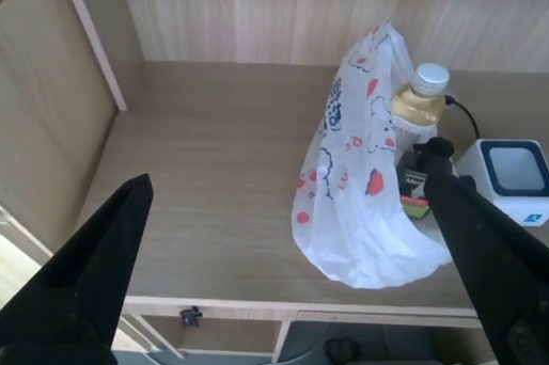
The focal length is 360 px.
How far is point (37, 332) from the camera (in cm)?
7.2
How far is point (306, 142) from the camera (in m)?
0.580
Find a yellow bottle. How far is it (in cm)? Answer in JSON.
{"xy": [419, 106], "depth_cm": 42.4}
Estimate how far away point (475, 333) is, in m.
0.872
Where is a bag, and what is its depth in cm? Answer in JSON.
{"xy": [359, 239], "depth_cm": 39.1}
